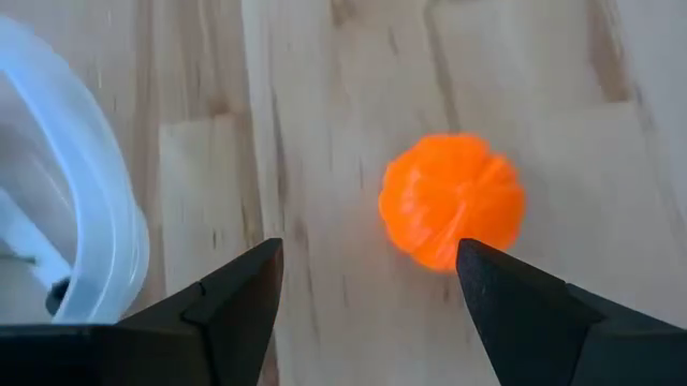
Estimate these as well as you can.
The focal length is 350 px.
**Is the point at (536,354) further back in the scene than the orange fruit seen at (453,214)?**
no

**Say the depth of the point at (637,159). (Unit: inches)**
6.2

**Depth estimate for the point at (26,63), please. (Unit: inches)**
4.8

**how far away is the point at (484,85) from the camera in this shot
(Unit: inches)**
6.5

**From where this photo was taken, how far away is the point at (437,229) in inches?**
4.8

**How much more distant than the point at (415,293) is the point at (273,56) in inches?**
0.9

